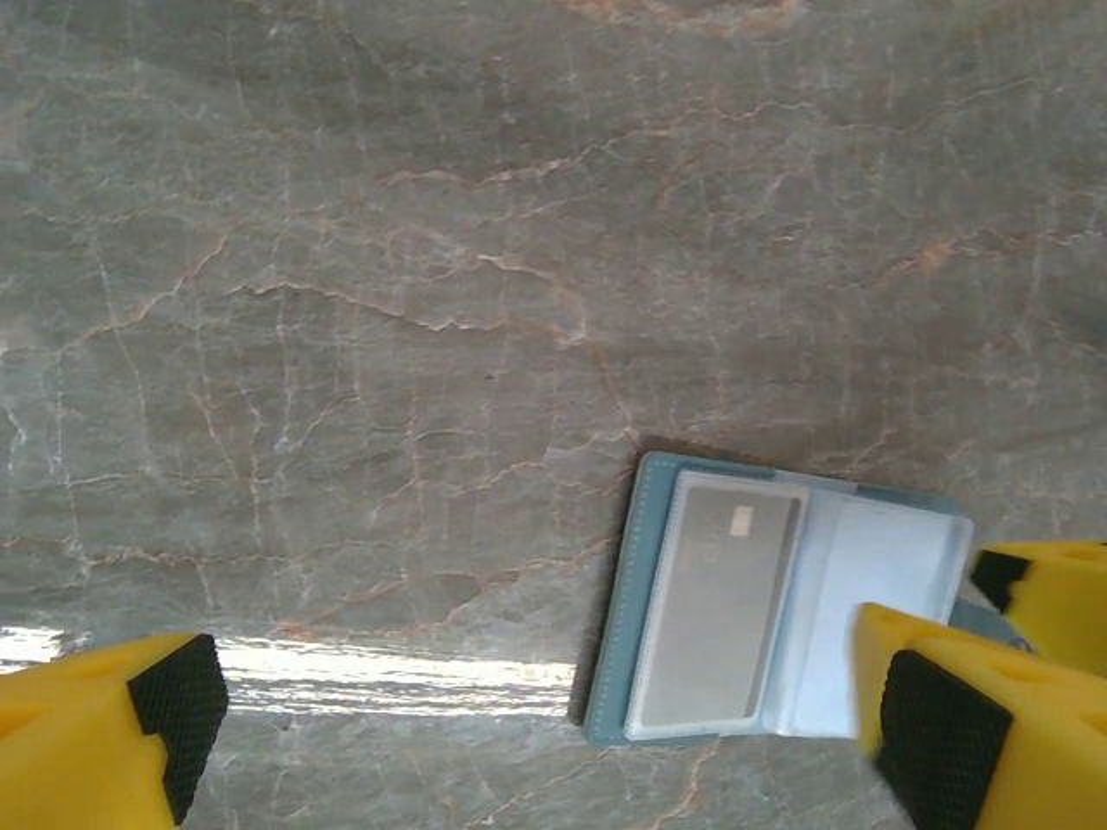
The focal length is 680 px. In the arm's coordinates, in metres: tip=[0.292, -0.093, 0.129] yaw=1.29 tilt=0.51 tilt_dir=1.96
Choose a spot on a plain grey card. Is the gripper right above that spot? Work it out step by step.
Plain grey card: pixel (710, 638)
Where the gripper would land: (395, 482)
Error right in the picture: about 0.106 m
Error up in the picture: about -0.066 m
Picture right, in the arm's axes = (cos(yaw), sin(yaw)) = (cos(1.29), sin(1.29)) = (0.277, 0.961)
Picture up, in the arm's axes = (-sin(yaw), cos(yaw)) = (-0.961, 0.277)
Move = error right * picture right + error up * picture up = 0.106 * (0.277, 0.961) + (-0.066) * (-0.961, 0.277) = (0.093, 0.084) m
New position = tip + move = (0.292, -0.093) + (0.093, 0.084) = (0.385, -0.009) m
Length of the move = sqrt(0.093^2 + 0.084^2) = 0.125 m
Lined up (within 0.02 m)? 0.125 >= 0.02, so no
